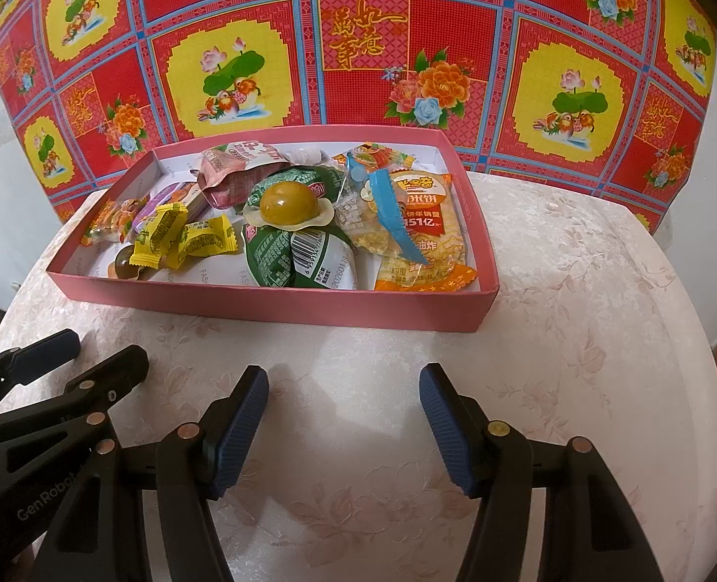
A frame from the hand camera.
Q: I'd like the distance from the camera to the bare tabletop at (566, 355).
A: I'd estimate 12.9 centimeters.
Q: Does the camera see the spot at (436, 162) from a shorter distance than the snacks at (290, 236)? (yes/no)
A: no
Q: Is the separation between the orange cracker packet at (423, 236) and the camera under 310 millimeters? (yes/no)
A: yes
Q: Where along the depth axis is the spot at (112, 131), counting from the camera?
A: 20.4 centimeters or so.
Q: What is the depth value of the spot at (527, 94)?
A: Depth: 18.0 centimeters.
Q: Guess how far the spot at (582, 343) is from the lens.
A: Estimated at 13.3 centimeters.
